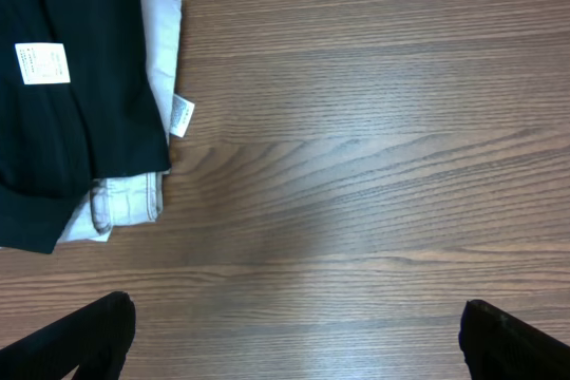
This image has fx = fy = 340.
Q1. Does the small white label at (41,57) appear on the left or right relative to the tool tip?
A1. Left.

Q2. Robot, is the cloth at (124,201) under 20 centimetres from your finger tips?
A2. No.

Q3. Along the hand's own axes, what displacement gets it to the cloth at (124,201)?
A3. Left: 14.8 centimetres, down: 6.2 centimetres, forward: 18.4 centimetres.

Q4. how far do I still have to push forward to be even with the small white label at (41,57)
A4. 17.5 centimetres.

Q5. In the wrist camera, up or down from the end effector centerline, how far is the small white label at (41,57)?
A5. Up: 5.3 centimetres.

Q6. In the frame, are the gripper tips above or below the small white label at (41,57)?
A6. Below.

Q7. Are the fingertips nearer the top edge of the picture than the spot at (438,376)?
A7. Yes.

